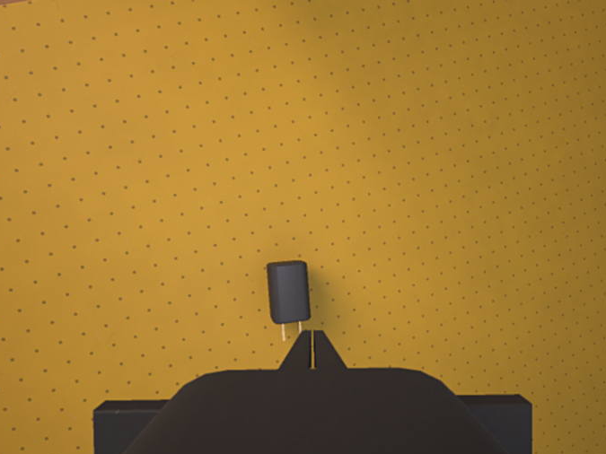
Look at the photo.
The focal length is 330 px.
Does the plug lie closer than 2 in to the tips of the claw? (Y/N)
N
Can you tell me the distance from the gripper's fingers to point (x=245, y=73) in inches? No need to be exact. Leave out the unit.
8
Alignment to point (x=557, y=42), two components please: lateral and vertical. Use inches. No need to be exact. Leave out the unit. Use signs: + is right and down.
9, -9
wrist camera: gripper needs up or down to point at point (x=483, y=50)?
up
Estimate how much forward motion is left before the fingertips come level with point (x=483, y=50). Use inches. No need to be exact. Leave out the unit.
6
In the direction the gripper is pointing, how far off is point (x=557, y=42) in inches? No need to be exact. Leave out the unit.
7
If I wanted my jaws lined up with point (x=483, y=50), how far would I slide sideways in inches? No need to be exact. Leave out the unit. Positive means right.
6
